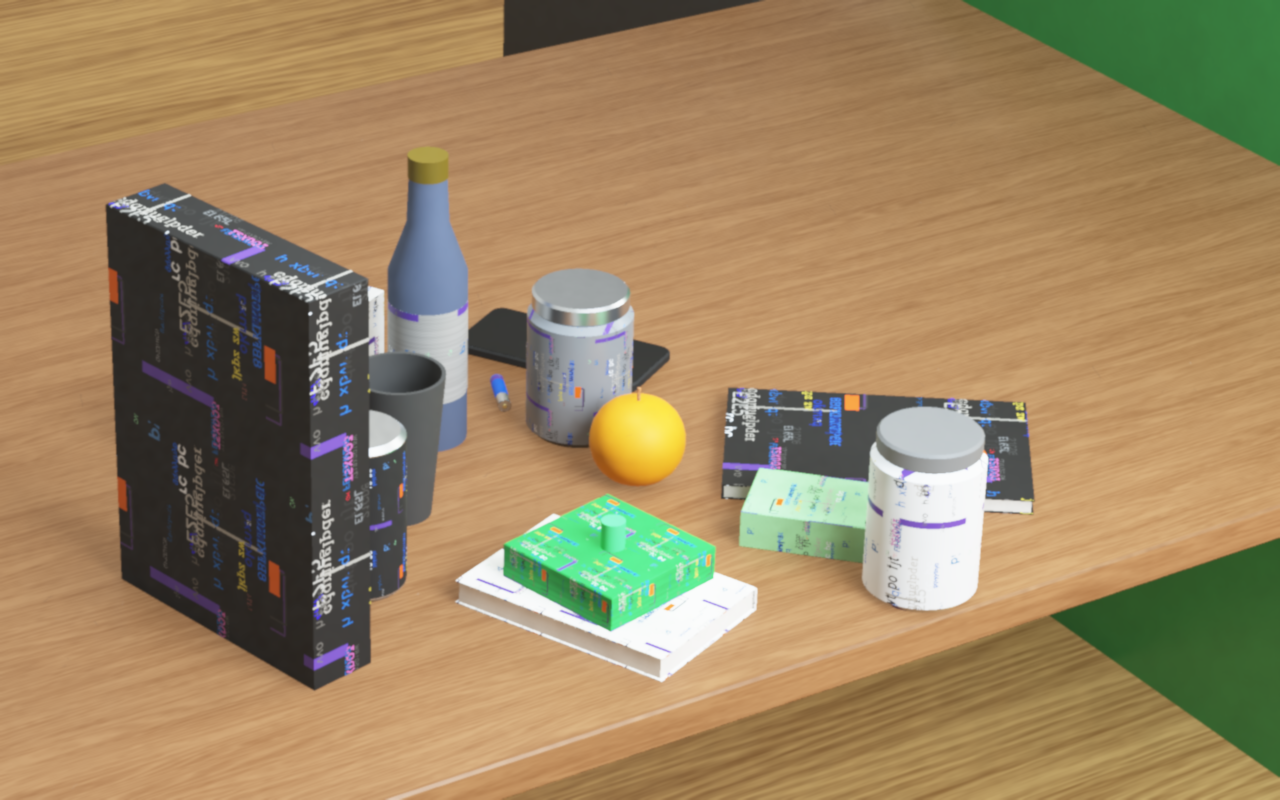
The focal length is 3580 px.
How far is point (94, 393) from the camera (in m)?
2.77
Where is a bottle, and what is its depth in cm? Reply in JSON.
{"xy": [431, 287], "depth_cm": 263.3}
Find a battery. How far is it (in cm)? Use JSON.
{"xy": [500, 393], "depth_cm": 276.4}
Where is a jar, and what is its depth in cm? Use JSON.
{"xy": [576, 352], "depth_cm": 266.6}
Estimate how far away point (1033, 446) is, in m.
2.73
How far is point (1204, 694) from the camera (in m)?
3.50
